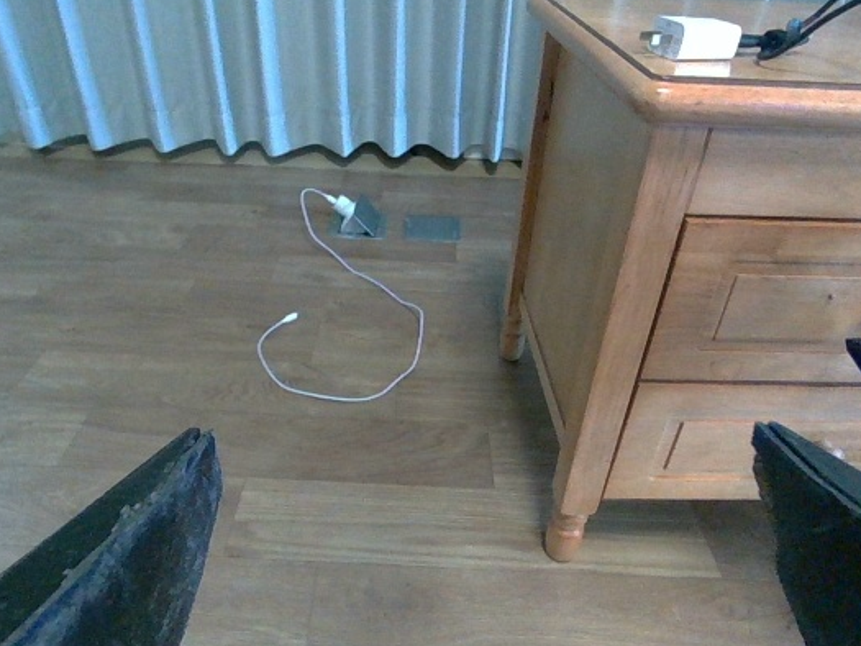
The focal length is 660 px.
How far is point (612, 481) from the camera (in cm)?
62.6
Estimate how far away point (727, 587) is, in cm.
69.2
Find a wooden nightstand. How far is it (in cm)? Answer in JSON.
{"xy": [610, 232], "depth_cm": 51.4}
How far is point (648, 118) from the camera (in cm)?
41.5
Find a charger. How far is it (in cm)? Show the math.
Pixel: (692, 38)
Edge pixels: (640, 36), (740, 42)
Apparent size = sqrt((740 - 640)^2 + (42 - 36)^2) = 100 px
Real size ≈ 6.7 cm
Depth = focal length * real size / apparent size = 660 * 6.7 / 100 = 44.2 cm
